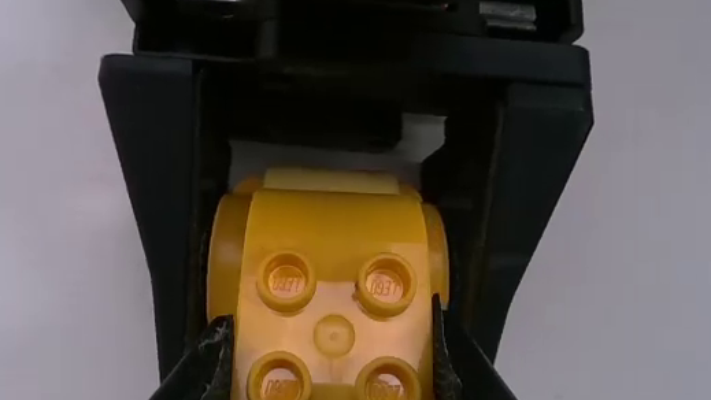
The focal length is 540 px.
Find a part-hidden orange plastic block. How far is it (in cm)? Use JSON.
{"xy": [330, 259], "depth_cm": 9.2}
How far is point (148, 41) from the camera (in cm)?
11.2
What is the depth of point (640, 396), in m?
0.14
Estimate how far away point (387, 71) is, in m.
0.11
